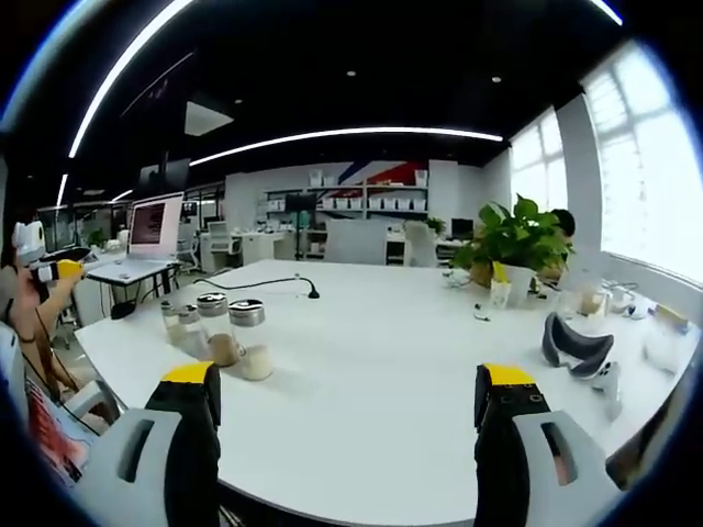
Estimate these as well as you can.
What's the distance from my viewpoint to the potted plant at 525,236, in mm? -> around 538 mm
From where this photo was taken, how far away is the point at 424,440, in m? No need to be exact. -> around 0.20 m
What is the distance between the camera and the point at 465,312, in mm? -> around 599 mm
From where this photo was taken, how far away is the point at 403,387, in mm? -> around 315 mm
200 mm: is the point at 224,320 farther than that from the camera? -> yes
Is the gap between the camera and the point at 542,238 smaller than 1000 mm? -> yes
